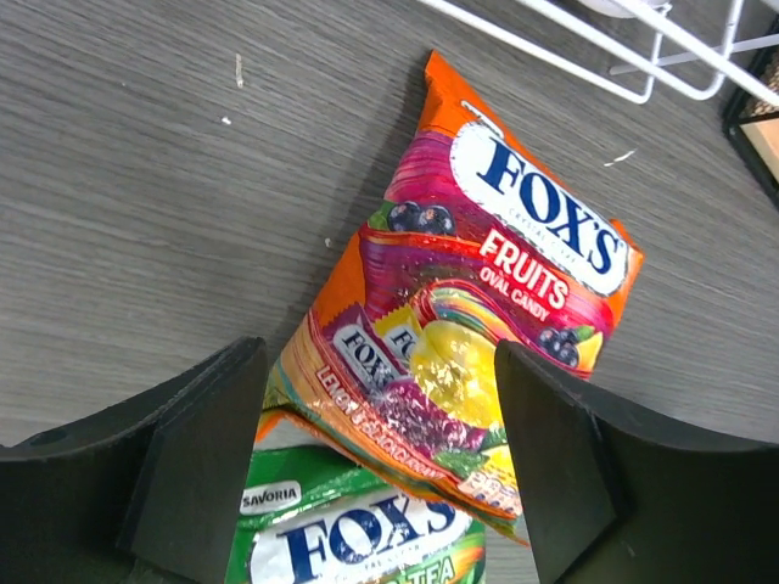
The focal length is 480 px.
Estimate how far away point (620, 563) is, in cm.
7.5
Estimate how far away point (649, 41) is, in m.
0.237
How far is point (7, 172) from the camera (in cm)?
14.1
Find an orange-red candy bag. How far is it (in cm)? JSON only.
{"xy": [480, 252], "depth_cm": 17.1}
